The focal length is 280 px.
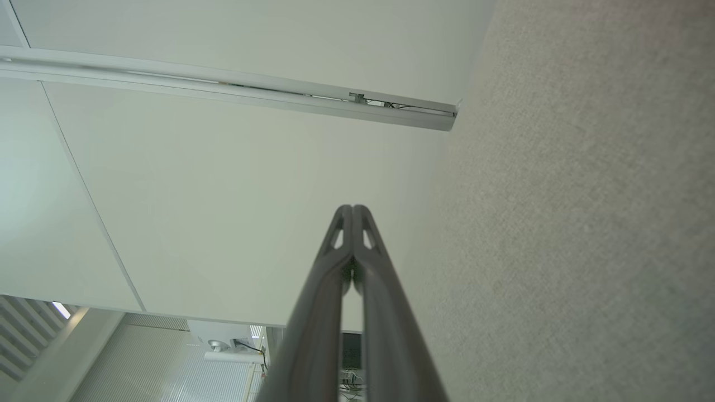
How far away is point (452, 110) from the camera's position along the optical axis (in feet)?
2.165

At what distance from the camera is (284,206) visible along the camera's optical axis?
822mm

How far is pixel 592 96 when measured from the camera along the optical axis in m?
0.154

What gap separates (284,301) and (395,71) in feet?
3.064

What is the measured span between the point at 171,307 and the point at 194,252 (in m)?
0.382

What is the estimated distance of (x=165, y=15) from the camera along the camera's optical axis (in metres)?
0.545

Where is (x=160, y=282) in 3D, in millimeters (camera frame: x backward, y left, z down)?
(-1022, 743, 329)

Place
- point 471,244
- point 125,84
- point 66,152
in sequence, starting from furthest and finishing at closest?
point 66,152, point 125,84, point 471,244

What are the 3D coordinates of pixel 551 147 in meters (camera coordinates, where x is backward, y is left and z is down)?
(-0.181, -0.134, -0.033)

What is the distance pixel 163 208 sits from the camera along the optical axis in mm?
831

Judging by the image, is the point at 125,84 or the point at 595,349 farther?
the point at 125,84

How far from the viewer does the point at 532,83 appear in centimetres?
20.8

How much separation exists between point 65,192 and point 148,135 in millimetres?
392

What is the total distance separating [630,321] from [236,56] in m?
0.714

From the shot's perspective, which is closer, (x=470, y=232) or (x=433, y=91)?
(x=470, y=232)

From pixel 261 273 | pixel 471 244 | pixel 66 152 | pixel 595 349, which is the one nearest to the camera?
pixel 595 349

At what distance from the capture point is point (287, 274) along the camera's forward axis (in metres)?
1.003

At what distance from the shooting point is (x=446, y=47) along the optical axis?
1.901 feet

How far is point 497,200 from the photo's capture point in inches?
9.22

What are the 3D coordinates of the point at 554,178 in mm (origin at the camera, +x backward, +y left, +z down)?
(-175, -131, -11)

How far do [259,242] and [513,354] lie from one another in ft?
2.747

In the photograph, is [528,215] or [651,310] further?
[528,215]

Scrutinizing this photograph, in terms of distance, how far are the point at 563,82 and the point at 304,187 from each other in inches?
26.44
